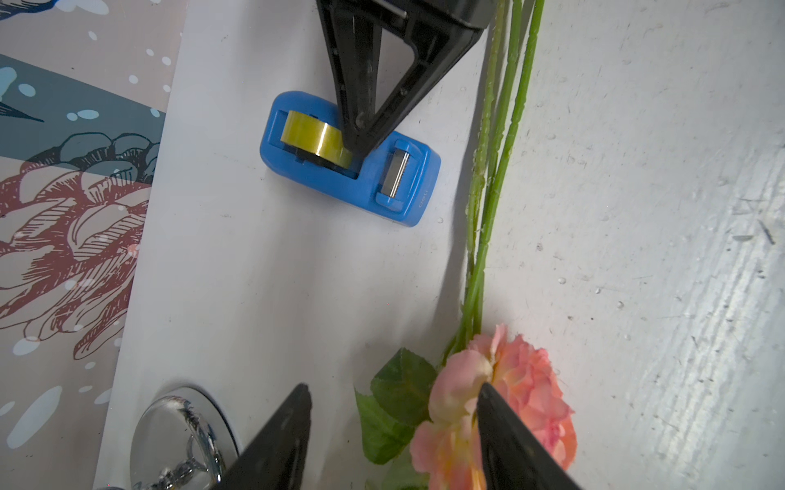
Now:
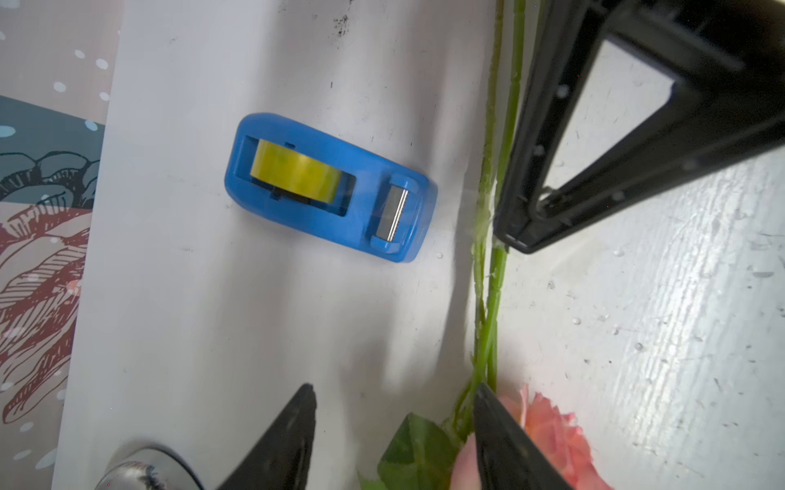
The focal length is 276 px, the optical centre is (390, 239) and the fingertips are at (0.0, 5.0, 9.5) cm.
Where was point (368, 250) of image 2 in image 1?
[375, 210]
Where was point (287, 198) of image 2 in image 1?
[309, 162]
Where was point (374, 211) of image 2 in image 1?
[382, 175]
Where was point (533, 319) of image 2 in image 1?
[521, 278]
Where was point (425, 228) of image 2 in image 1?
[427, 194]
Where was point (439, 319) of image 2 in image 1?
[437, 278]
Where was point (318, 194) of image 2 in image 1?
[335, 157]
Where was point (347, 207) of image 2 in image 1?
[359, 171]
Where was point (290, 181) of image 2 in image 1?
[312, 145]
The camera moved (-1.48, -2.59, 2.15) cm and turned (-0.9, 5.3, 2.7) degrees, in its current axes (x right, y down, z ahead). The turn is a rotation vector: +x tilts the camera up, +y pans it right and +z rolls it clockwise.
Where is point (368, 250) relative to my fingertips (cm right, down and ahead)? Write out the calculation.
In image 1: (375, 210)
Lens distortion: small
Corrected for the turn = (375, 210) rotated by (0.9, -5.3, -2.7) degrees = (348, 207)
Parallax in y = 207 - 250 = -43 px
Pixels from centre = 207 - 239 = -32 px
Depth = (focal length * move down - pixels from centre * move ahead) / parallax = (276 * (-2.59) - (-32) * 2.15) / (-43) = (-714.84 - (-68.8)) / (-43) = -646.04 / (-43) = 15.0 cm
Right of the camera = (x - centre x) * depth / focal length = (368 - 390) * 15.0 / 276 = -1.2 cm
Down from the camera = (y - centre y) * depth / focal length = (250 - 239) * 15.0 / 276 = 0.6 cm
From the fingertips = (right, down, depth) - fingertips = (-1.2, 0.6, 15.0) - (0.0, 5.0, 9.5) = (-1.2, -4.4, 5.5) cm
Would closing now pinch that exact spot? no
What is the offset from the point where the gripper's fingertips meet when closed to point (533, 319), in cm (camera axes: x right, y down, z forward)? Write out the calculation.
In image 1: (521, 278)
Lens distortion: small
Corrected for the turn = (521, 278) rotated by (0.9, -5.3, -2.7) degrees = (492, 267)
Parallax in y = 267 - 319 = -52 px
Pixels from centre = 267 - 239 = 28 px
Depth = (focal length * move down - pixels from centre * move ahead) / parallax = (276 * (-2.59) - 28 * 2.15) / (-52) = (-714.84 - 60.2) / (-52) = -775.04 / (-52) = 14.9 cm
Right of the camera: about 7.7 cm
Down from the camera: about 4.1 cm
From the fingertips = (right, down, depth) - fingertips = (7.7, 4.1, 14.9) - (0.0, 5.0, 9.5) = (7.7, -0.9, 5.4) cm
Would closing now pinch that exact spot? no
